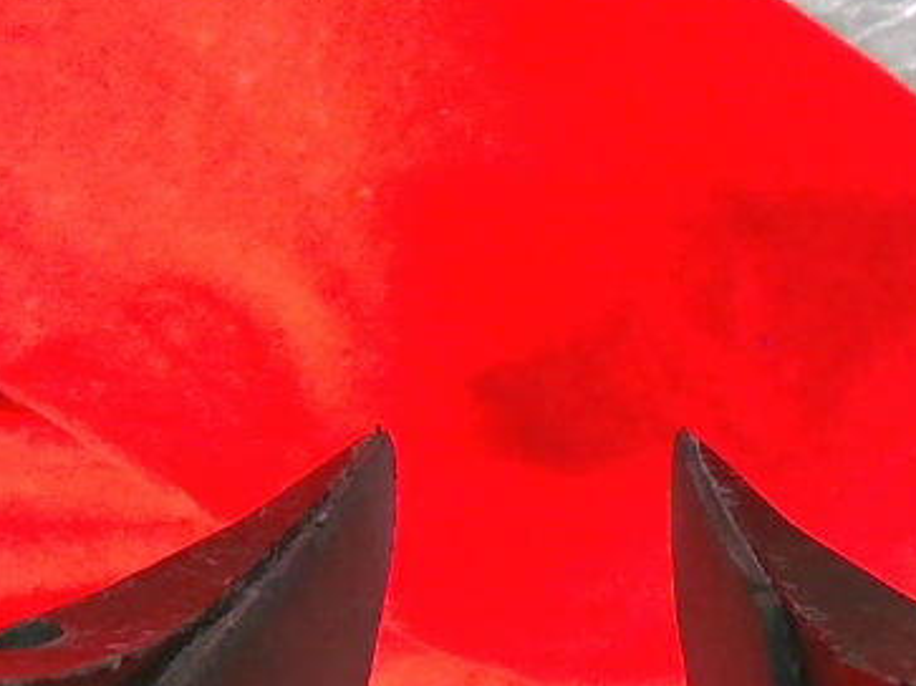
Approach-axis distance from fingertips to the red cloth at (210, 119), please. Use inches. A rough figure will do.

2 inches

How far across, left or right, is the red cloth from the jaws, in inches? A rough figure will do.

left: 2 inches

